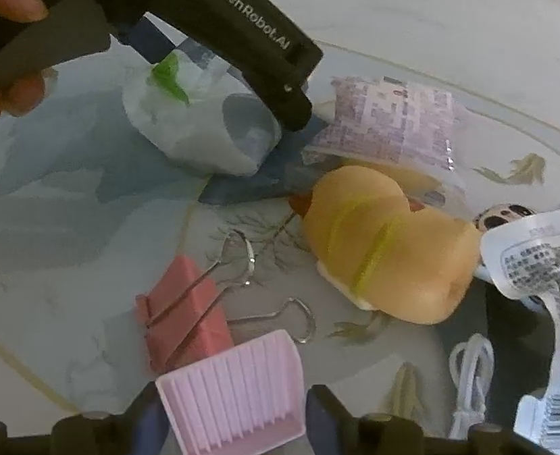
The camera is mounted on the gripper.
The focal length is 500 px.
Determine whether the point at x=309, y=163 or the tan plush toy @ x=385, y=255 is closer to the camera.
The tan plush toy @ x=385, y=255

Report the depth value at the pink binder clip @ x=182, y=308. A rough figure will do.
18 centimetres

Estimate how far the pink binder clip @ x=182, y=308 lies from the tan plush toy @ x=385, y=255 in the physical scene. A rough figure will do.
7 centimetres

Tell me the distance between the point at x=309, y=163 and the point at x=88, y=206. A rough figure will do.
11 centimetres

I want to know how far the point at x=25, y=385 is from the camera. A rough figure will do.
18 centimetres

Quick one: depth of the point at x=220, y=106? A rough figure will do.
23 centimetres

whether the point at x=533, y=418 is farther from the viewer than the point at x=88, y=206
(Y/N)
N

